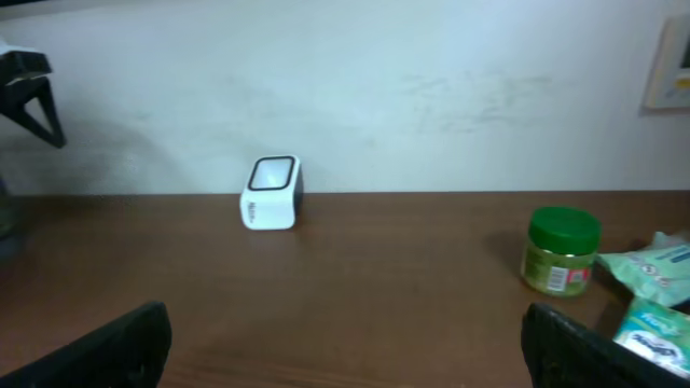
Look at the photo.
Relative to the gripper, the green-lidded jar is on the right.
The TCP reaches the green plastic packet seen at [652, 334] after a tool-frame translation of 0.272 meters right, 0.169 meters down and 0.156 meters forward.
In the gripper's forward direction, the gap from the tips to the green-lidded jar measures 0.234 meters.
